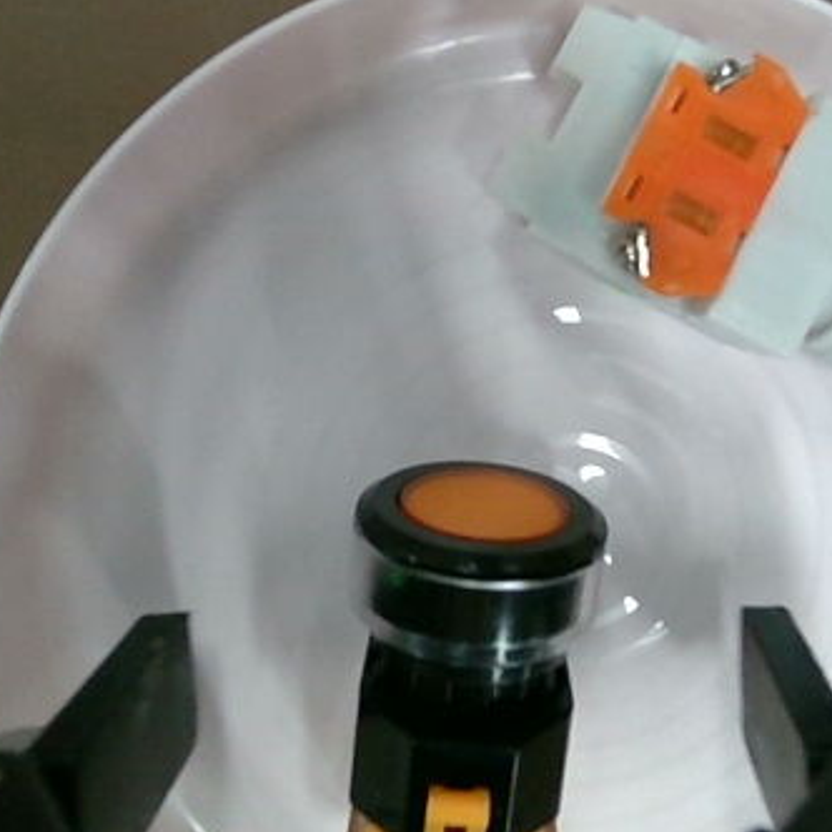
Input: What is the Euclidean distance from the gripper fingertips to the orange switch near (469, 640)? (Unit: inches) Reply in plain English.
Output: The orange switch near (469, 640) is located 1.9 inches from the end effector's fingertips.
